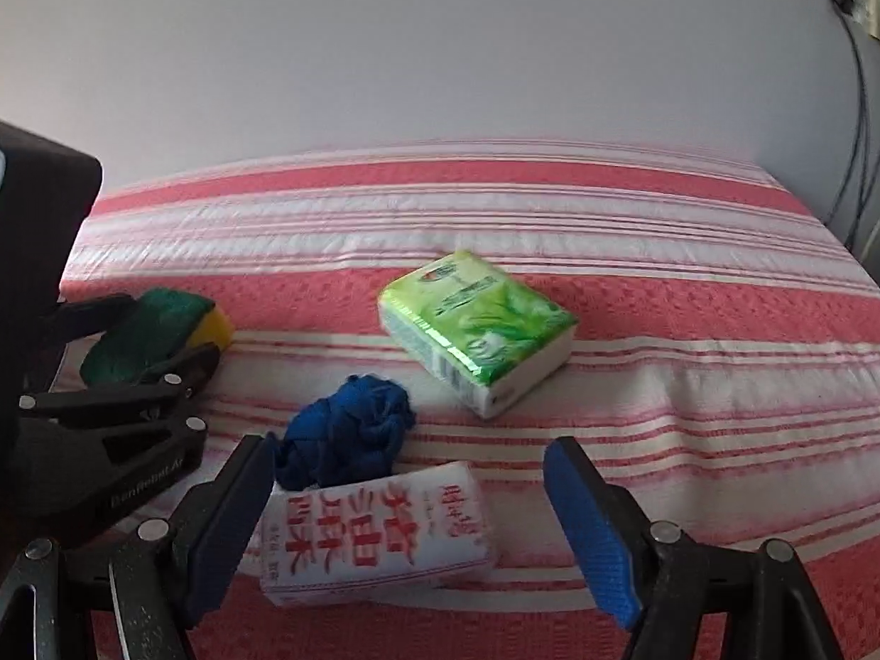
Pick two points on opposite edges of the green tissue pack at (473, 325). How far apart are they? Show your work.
Actual span ≈ 4.7 cm
Opposite edges: (431, 372), (514, 280)
Apparent span = sqrt((514 - 431)^2 + (372 - 280)^2) = 124 px
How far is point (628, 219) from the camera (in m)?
0.243
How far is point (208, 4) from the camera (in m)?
0.267
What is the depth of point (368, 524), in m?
0.108
